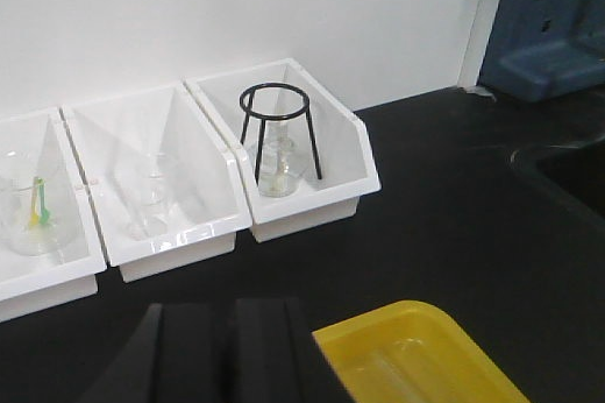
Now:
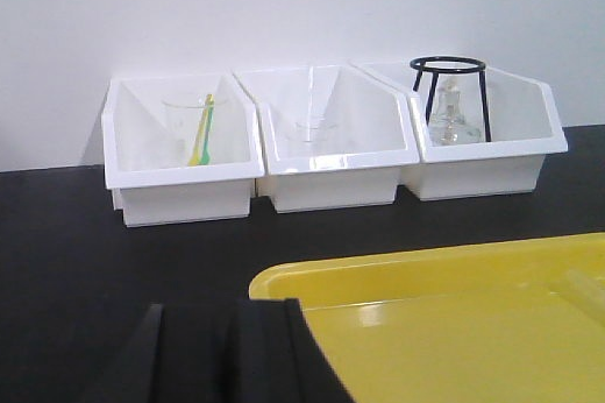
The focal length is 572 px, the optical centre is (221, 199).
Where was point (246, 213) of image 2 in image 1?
[94, 291]
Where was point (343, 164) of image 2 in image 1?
[183, 241]
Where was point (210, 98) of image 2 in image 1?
[37, 178]
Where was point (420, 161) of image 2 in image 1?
[253, 224]
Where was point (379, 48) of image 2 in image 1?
[211, 62]
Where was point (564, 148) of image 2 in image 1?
[377, 187]
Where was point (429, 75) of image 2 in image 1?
[257, 120]
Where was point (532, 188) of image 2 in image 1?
[353, 213]
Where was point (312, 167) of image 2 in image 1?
[153, 249]
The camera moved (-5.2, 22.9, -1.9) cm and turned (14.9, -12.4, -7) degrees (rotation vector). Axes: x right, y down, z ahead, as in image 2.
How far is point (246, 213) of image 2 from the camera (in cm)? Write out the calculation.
In image 1: (94, 291)
Lens distortion: small
Corrected for the turn = (94, 291) rotated by (-14.9, 12.4, 7) degrees = (195, 439)
Disparity in y = 439 - 213 = 226 px
Pixels from centre = 439 - 199 = 240 px
Depth = (focal length * move down - pixels from centre * move ahead) / disparity = (572 * 22.9 - 240 * (-1.9)) / 226 = (13098.8 - (-456)) / 226 = 13554.8 / 226 = 60.0 cm
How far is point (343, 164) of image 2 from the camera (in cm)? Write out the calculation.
In image 1: (183, 241)
Lens distortion: small
Corrected for the turn = (183, 241) rotated by (-14.9, 12.4, 7) degrees = (294, 401)
Disparity in y = 401 - 164 = 237 px
Pixels from centre = 401 - 199 = 202 px
Depth = (focal length * move down - pixels from centre * move ahead) / disparity = (572 * 22.9 - 202 * (-1.9)) / 237 = (13098.8 - (-383.8)) / 237 = 13482.6 / 237 = 56.9 cm
